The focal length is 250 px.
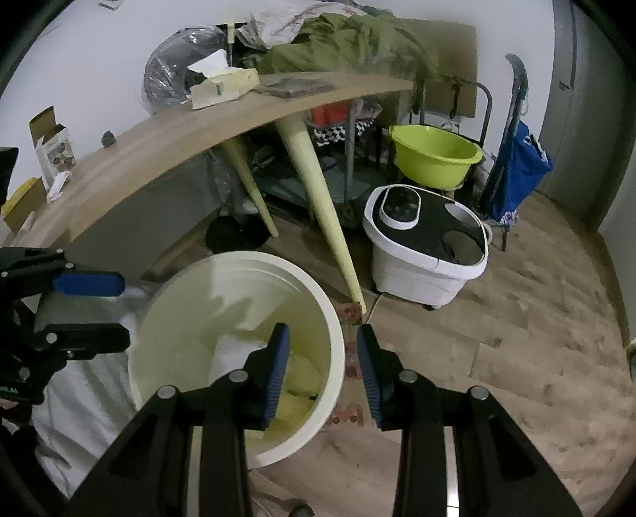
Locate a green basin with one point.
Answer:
(433,155)

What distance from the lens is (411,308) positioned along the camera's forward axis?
873 millimetres

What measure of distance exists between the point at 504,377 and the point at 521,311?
0.342 metres

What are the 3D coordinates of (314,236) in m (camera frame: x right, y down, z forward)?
(-0.035, -0.141, 1.139)

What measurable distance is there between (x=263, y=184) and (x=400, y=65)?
916 millimetres

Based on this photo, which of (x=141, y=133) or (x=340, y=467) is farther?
(x=340, y=467)

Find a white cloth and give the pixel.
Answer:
(80, 398)

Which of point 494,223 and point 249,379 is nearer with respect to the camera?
point 249,379

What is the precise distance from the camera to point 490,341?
749 mm

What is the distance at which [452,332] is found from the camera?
79.4 centimetres

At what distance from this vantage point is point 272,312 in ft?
1.089

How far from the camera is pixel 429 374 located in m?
0.708

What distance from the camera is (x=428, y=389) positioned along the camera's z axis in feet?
0.230

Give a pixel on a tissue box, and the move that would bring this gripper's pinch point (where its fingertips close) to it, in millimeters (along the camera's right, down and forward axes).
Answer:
[223, 86], offset (-162, -331, 162)

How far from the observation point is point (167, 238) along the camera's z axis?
1102 mm

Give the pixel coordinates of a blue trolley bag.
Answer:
[517,167]

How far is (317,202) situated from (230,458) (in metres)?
0.486

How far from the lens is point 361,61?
52.1cm

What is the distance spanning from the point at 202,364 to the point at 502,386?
0.947m

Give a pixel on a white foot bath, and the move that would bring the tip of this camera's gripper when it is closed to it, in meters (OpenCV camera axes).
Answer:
(425, 247), offset (0.282, -0.087, 0.486)

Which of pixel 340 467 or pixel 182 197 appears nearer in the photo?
pixel 340 467

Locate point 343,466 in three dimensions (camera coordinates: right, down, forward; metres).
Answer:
(0.064, 0.599, 0.537)

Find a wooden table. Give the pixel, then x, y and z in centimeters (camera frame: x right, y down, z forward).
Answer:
(167, 147), at (-16.5, -12.7, 19.9)
